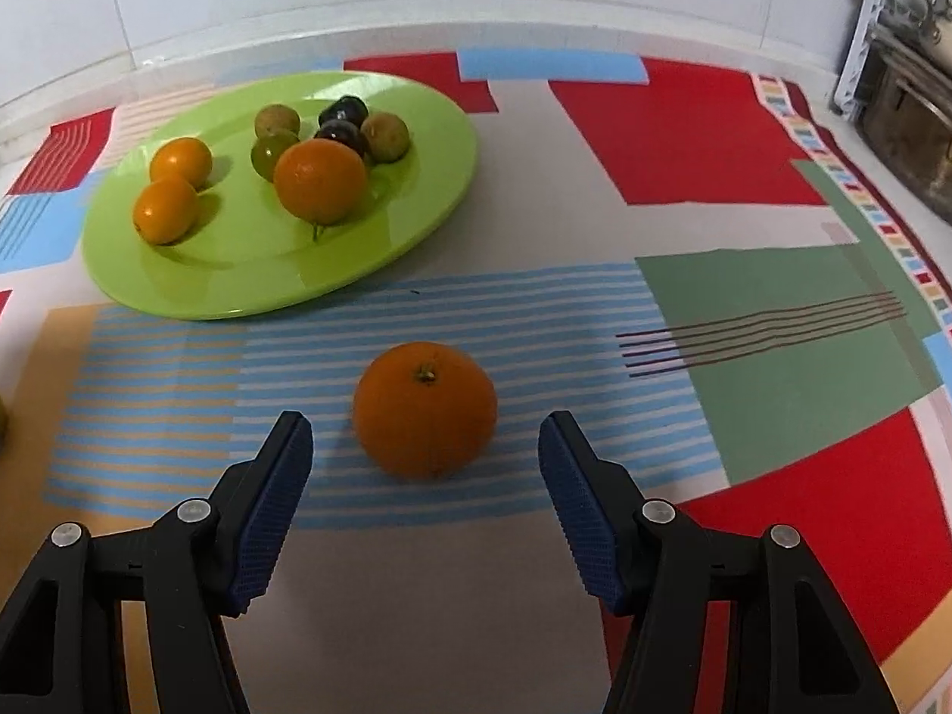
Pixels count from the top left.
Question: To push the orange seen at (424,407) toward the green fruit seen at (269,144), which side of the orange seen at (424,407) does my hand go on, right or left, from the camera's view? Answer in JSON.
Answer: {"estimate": "right"}

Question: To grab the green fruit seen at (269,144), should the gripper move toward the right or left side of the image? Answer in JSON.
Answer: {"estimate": "left"}

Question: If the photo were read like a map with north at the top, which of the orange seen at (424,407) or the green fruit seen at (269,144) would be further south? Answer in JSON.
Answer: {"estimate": "the orange"}

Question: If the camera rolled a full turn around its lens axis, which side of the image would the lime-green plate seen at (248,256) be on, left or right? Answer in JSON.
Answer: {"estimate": "left"}

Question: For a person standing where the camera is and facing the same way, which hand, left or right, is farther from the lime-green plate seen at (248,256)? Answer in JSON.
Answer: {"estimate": "right"}

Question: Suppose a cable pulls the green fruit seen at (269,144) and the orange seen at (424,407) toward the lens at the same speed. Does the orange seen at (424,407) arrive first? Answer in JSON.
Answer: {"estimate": "yes"}

